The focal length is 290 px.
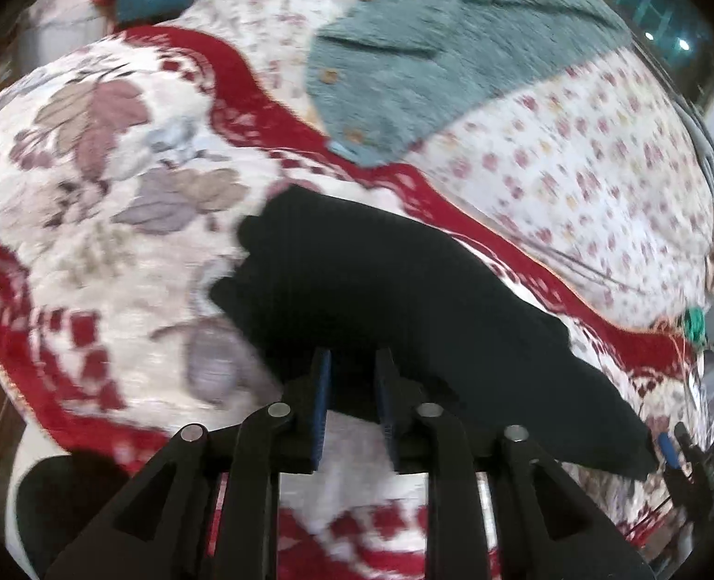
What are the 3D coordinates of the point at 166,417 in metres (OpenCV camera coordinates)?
(-0.106, 0.071, 0.122)

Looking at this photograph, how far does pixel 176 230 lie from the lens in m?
0.20

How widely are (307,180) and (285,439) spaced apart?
275 millimetres

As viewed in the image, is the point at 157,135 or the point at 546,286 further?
the point at 546,286

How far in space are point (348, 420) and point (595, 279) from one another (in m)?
0.55

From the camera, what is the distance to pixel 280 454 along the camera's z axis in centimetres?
6.6

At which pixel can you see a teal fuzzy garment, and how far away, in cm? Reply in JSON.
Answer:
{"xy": [424, 63], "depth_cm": 32.5}

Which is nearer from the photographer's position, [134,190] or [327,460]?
[327,460]

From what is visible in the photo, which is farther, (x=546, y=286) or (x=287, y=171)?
(x=546, y=286)

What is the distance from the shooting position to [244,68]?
1.077ft

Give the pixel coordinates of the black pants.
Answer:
(402, 293)

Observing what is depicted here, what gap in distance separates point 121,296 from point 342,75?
414 mm

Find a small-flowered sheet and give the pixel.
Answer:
[588,170]

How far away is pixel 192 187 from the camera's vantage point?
0.23 meters

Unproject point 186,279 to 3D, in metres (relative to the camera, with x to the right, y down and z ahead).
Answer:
(-0.120, -0.007, 0.176)

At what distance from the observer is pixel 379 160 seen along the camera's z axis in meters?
0.39

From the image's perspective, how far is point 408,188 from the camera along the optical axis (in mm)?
350

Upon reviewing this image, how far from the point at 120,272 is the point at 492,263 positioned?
0.39 m

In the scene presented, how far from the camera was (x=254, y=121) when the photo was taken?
0.35 metres

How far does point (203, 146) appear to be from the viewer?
0.29 metres
